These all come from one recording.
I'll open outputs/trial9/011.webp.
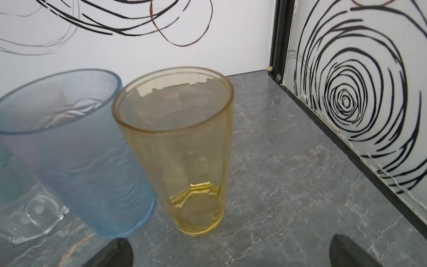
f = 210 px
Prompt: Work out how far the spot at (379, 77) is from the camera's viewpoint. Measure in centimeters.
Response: 26.9

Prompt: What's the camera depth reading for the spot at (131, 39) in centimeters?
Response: 42.7

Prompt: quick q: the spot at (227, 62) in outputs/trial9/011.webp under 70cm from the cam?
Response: Yes.

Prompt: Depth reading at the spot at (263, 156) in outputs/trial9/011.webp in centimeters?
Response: 28.7

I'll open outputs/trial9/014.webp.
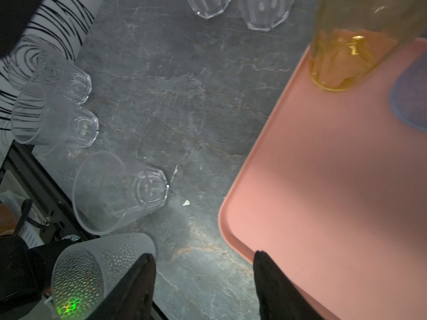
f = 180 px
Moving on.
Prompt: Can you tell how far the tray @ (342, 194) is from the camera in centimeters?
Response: 19.8

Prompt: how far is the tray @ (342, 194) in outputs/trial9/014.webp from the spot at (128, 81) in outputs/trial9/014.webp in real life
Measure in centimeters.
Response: 34.8

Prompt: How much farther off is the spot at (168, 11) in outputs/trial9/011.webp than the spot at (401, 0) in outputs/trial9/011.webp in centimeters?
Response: 18.8

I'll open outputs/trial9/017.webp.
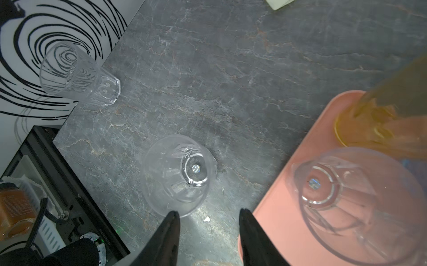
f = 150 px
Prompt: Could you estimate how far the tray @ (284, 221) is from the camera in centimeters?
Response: 20.5

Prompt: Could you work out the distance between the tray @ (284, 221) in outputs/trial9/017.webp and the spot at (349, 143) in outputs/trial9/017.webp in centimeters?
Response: 12.4

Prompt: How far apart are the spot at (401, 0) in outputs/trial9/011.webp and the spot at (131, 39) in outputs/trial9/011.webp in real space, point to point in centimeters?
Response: 43.7

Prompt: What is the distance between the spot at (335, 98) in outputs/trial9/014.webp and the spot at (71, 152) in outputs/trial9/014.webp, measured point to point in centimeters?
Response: 43.7

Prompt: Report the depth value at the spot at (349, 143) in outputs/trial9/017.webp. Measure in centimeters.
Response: 18.0

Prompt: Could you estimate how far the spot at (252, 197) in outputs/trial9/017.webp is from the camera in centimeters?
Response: 22.2

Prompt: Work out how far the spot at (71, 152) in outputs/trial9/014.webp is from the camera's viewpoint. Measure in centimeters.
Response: 33.6

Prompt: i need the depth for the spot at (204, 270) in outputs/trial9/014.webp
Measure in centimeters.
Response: 23.4

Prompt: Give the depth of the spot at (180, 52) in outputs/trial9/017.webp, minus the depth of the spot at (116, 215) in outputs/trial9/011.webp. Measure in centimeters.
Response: 8.9

